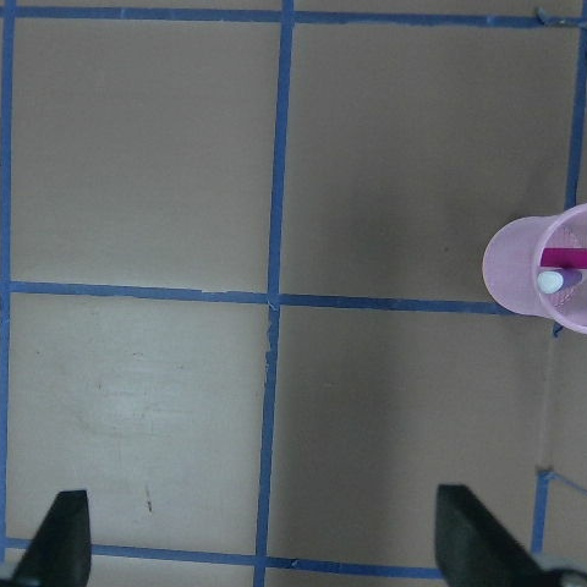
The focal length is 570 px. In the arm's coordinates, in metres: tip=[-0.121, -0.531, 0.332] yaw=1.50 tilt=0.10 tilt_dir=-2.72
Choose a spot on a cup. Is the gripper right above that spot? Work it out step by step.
Cup: at (513, 274)
Going straight down, the gripper lands at: (251, 351)
Offset right in the picture ≈ 0.194 m
Offset up in the picture ≈ 0.064 m
Picture right, in the arm's axes = (cos(yaw), sin(yaw)) = (cos(1.50), sin(1.50)) = (0.071, 0.997)
Picture up, in the arm's axes = (-sin(yaw), cos(yaw)) = (-0.997, 0.071)
Move = offset right × picture right + offset up × picture up = 0.194 × (0.071, 0.997) + 0.064 × (-0.997, 0.071) = (-0.050, 0.198) m
Target = tip + move = (-0.121, -0.531) + (-0.050, 0.198) = (-0.171, -0.333) m
Length of the move = √((-0.050)² + 0.198²) = 0.204 m
Lined up (within 0.02 m)? 0.204 ≥ 0.02, so no
